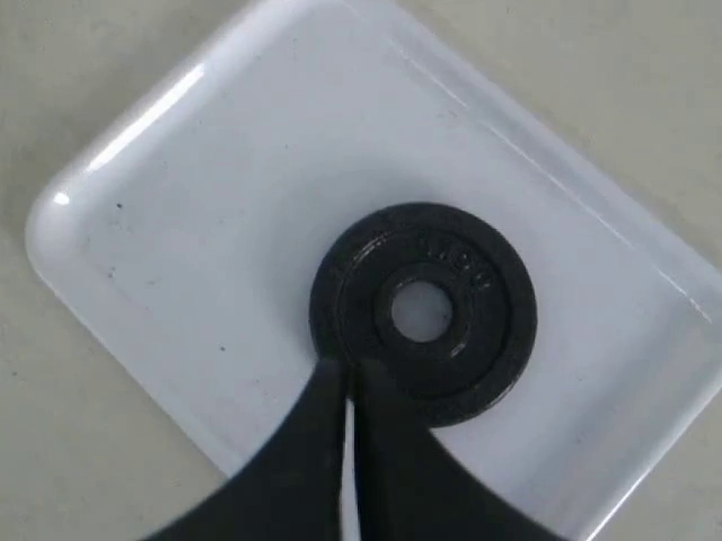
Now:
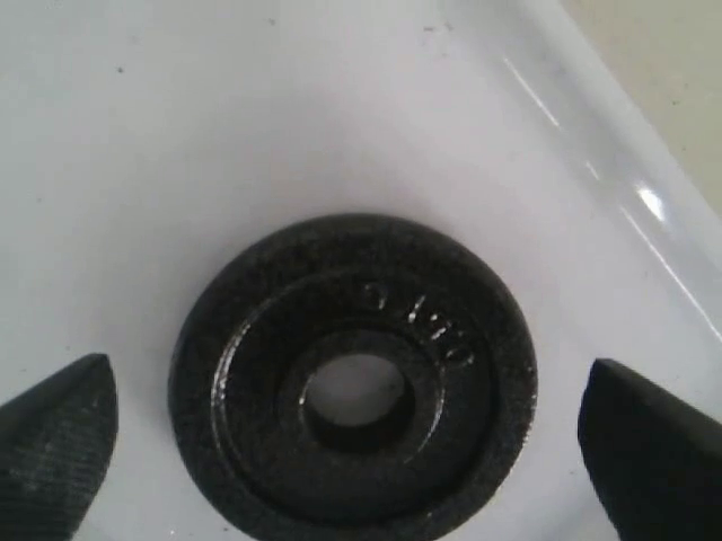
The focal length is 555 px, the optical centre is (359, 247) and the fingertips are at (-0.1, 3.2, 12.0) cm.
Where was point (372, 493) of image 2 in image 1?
[438, 374]
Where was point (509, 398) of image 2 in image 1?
[516, 299]
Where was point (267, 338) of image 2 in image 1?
[365, 275]
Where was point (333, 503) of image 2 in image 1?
[413, 382]
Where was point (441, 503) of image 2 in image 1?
[483, 378]
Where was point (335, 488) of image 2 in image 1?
[414, 371]
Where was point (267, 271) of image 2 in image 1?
[365, 229]
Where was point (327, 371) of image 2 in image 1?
[403, 302]
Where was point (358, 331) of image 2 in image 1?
[419, 263]
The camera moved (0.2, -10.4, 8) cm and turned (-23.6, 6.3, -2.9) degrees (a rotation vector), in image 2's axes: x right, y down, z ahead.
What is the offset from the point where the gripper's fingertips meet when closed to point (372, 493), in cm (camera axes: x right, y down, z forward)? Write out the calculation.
In image 1: (438, 374)
Lens distortion: small
Without the rotation = (438, 374) rotated by (23.6, -6.3, 2.9) degrees = (375, 144)
Shift in y = 144 - 493 = -349 px
Pixels from centre = 144 - 247 = -103 px
Depth = (focal length * move down - pixels from centre * move ahead) / shift = (555 * (-10.4) - (-103) * 8) / (-349) = (-5772 - (-824)) / (-349) = -4948 / (-349) = 14.2 cm
Right of the camera = (x - centre x) * depth / focal length = (372 - 359) * 14.2 / 555 = 0.3 cm
Down from the camera = (y - centre y) * depth / focal length = (493 - 247) * 14.2 / 555 = 6.3 cm
Offset = (right, down, depth) - fingertips = (0.3, 6.3, 14.2) - (-0.1, 3.2, 12.0) = (0.4, 3.1, 2.2) cm
Between the fingers? no
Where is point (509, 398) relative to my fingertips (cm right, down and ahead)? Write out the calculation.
In image 1: (516, 299)
Lens distortion: small
Without the rotation = (516, 299) rotated by (23.6, -6.3, 2.9) degrees = (460, 72)
Shift in y = 72 - 398 = -326 px
Pixels from centre = 72 - 247 = -175 px
Depth = (focal length * move down - pixels from centre * move ahead) / shift = (555 * (-10.4) - (-175) * 8) / (-326) = (-5772 - (-1400)) / (-326) = -4372 / (-326) = 13.4 cm
Right of the camera = (x - centre x) * depth / focal length = (509 - 359) * 13.4 / 555 = 3.6 cm
Down from the camera = (y - centre y) * depth / focal length = (398 - 247) * 13.4 / 555 = 3.6 cm
Offset = (right, down, depth) - fingertips = (3.6, 3.6, 13.4) - (-0.1, 3.2, 12.0) = (3.7, 0.4, 1.4) cm
Between the fingers? maybe
